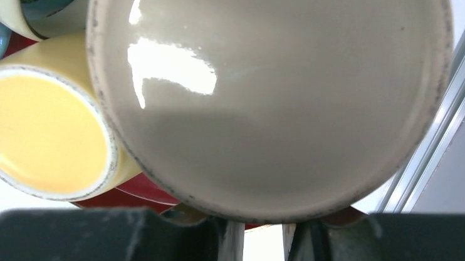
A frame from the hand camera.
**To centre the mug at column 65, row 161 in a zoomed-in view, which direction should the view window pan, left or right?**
left

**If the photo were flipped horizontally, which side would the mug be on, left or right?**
right

